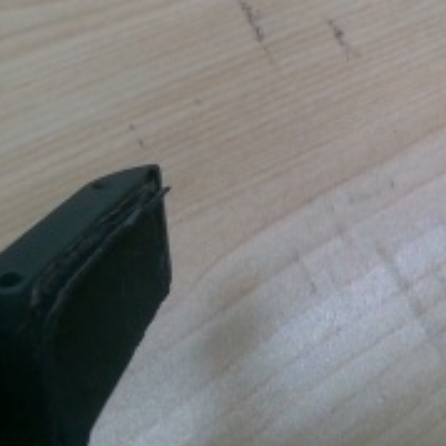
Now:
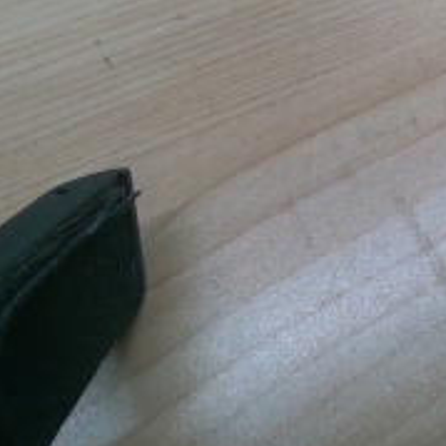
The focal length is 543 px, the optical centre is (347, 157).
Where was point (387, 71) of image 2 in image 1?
[369, 142]
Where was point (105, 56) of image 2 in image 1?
[139, 138]
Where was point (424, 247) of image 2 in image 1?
[403, 288]
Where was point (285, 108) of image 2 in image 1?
[288, 178]
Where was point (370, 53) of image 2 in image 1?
[354, 127]
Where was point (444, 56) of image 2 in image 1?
[415, 127]
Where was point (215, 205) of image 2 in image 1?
[238, 261]
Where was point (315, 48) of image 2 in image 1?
[310, 125]
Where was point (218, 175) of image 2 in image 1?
[238, 237]
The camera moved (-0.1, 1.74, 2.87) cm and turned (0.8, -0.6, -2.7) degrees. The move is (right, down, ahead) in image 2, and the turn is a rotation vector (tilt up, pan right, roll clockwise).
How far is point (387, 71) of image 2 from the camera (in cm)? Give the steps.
Same point in image 1: (369, 142)
Lens distortion: small
Without the rotation = (369, 142) rotated by (-0.8, 0.6, 2.7) degrees = (375, 151)
Parallax in y = 151 - 71 = 80 px
Pixels from centre = 151 - 157 = -6 px
Depth = (focal length * move down - pixels from centre * move ahead) / parallax = (543 * 1.74 - (-6) * 2.87) / 80 = (944.82 - (-17.22)) / 80 = 962.04 / 80 = 12.0 cm
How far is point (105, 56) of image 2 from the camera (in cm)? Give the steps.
Same point in image 1: (139, 138)
Lens distortion: small
Without the rotation = (139, 138) rotated by (-0.8, 0.6, 2.7) degrees = (147, 136)
Parallax in y = 136 - 56 = 80 px
Pixels from centre = 136 - 157 = -21 px
Depth = (focal length * move down - pixels from centre * move ahead) / parallax = (543 * 1.74 - (-21) * 2.87) / 80 = (944.82 - (-60.27)) / 80 = 1005.09 / 80 = 12.6 cm
